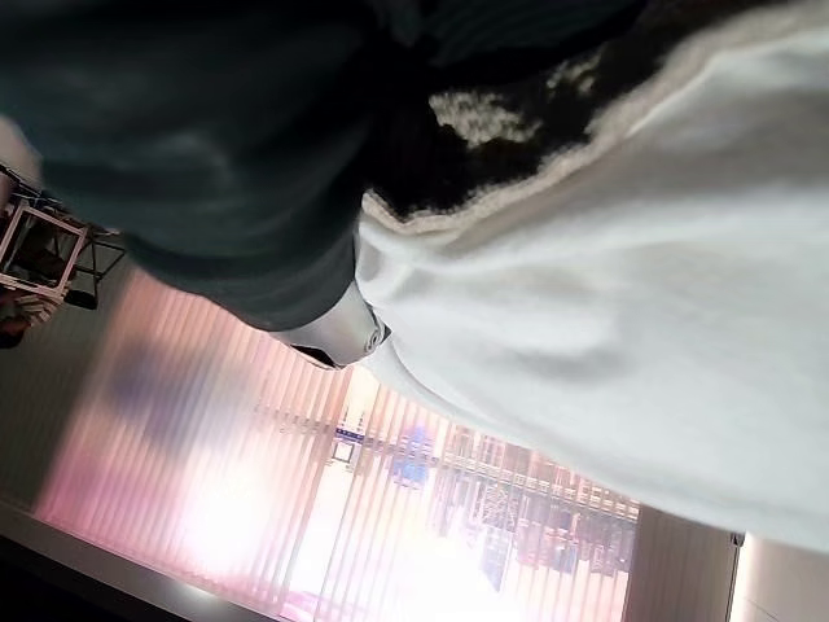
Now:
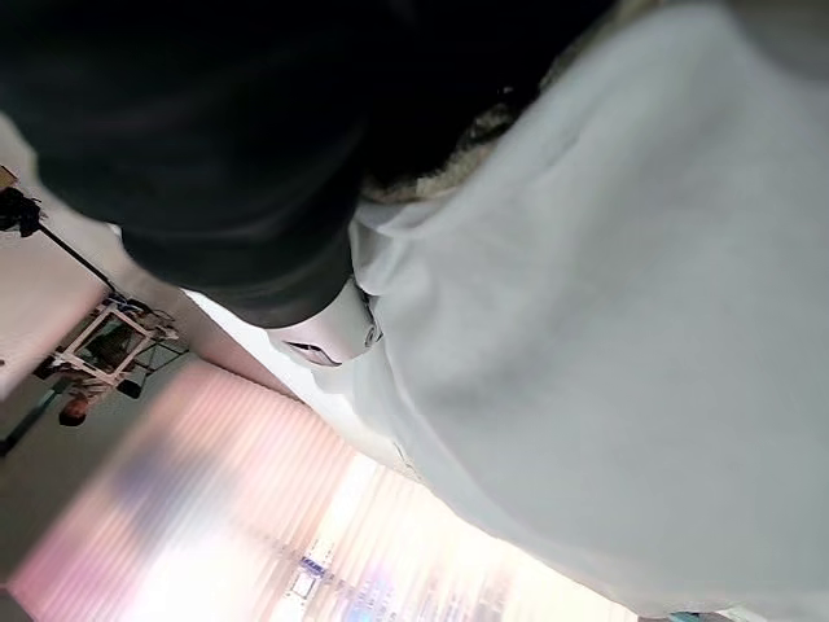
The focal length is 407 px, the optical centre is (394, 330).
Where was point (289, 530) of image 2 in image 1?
[317, 408]
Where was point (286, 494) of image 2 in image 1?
[303, 375]
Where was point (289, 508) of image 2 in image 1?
[309, 388]
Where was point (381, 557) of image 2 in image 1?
[413, 414]
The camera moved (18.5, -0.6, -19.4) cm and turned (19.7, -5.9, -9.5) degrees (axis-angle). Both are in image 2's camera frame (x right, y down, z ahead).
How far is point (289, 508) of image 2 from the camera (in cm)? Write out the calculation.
In image 1: (309, 388)
Lens distortion: small
Corrected for the turn = (309, 388) rotated by (-19.7, 5.9, 9.5) degrees = (324, 528)
Disparity in x = 324 - 289 = 35 px
Pixels from centre = 324 - 394 = -70 px
Depth = (focal length * move right - pixels from centre * move ahead) / disparity = (407 * 18.5 - (-70) * (-19.4)) / 35 = (7529.5 - 1358) / 35 = 6171.5 / 35 = 176.3 cm
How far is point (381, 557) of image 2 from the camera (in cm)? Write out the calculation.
In image 1: (413, 414)
Lens distortion: small
Corrected for the turn = (413, 414) rotated by (-19.7, 5.9, 9.5) degrees = (432, 585)
Disparity in x = 432 - 381 = 51 px
Pixels from centre = 432 - 394 = 38 px
Depth = (focal length * move right - pixels from centre * move ahead) / disparity = (407 * 18.5 - 38 * (-19.4)) / 51 = (7529.5 - (-737.2)) / 51 = 8266.7 / 51 = 162.1 cm
